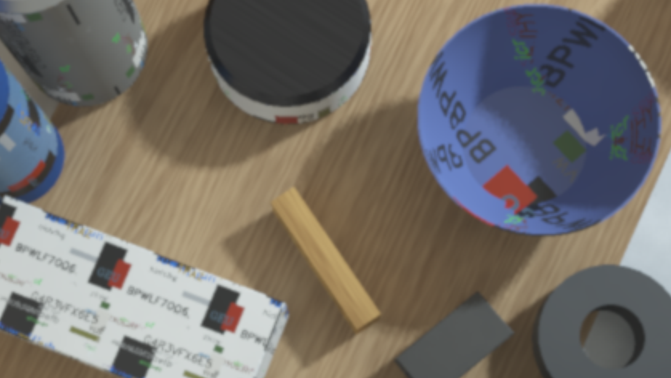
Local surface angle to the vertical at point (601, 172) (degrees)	37°
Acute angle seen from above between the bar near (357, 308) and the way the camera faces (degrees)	33°
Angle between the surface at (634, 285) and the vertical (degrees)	90°
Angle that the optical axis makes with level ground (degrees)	75°
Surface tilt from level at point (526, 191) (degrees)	0°
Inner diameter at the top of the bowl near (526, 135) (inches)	5 inches
